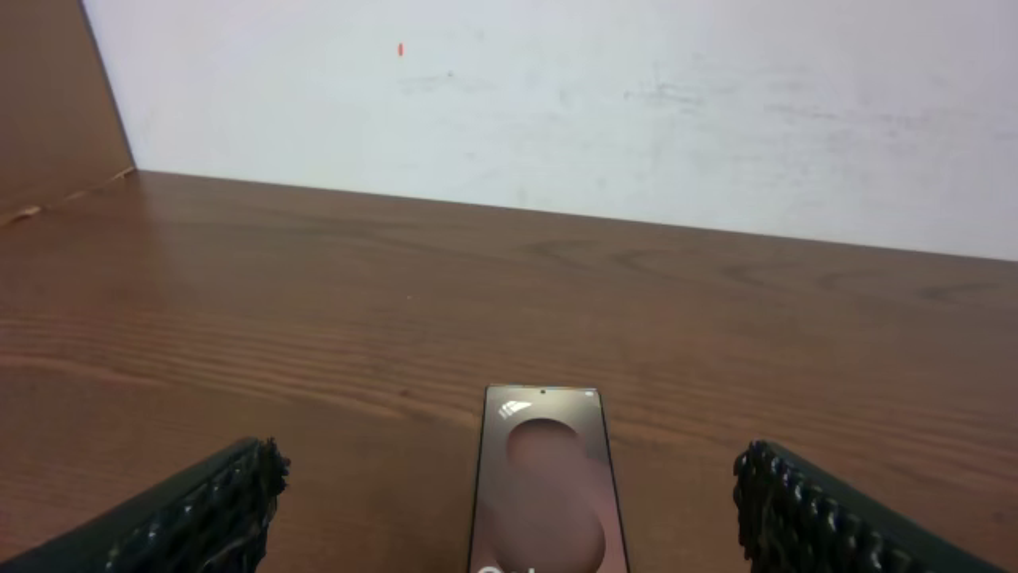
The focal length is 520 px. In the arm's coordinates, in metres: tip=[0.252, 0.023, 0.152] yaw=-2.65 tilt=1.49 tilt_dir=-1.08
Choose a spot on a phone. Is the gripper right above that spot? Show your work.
Phone: at (546, 530)
Spot straight below the gripper: below the image
Offset right in the image ≈ 0.029 m
Offset up in the image ≈ 0.096 m
Image right, in the arm's axes = (cos(yaw), sin(yaw)) = (cos(-2.65), sin(-2.65)) = (-0.882, -0.472)
Image up, in the arm's axes = (-sin(yaw), cos(yaw)) = (0.472, -0.882)
Move = offset right * image right + offset up * image up = 0.029 * (-0.882, -0.472) + 0.096 * (0.472, -0.882) = (0.020, -0.098) m
Goal = tip + move = (0.252, 0.023) + (0.020, -0.098) = (0.272, -0.075) m
Length of the move = sqrt(0.020^2 + (-0.098)^2) = 0.100 m
Lined up (within 0.02 m)? 0.100 >= 0.02, so no
